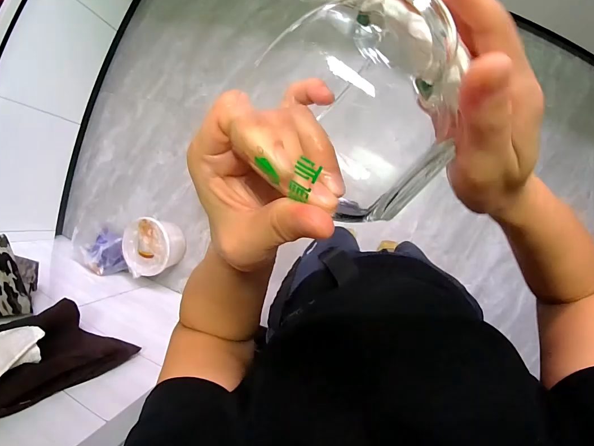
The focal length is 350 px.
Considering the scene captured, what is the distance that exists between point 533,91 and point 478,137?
34 mm

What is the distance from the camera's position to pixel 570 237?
0.200 metres

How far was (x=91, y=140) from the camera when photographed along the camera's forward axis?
1525 mm

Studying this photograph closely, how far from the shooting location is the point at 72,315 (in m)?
0.740

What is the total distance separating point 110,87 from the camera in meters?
1.536

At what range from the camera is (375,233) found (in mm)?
1318

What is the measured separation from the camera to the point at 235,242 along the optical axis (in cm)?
16.9

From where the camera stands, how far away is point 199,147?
6.41 inches

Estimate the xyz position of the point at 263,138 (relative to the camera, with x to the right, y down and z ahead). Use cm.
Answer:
(-1.5, -3.6, 14.3)

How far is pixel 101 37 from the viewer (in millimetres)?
1319

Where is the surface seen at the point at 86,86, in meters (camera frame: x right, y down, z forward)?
(-1.052, -0.660, 1.381)

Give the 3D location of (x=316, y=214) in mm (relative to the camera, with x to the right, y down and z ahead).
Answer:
(8, -4, 143)

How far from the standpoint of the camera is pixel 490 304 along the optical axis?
1270 millimetres
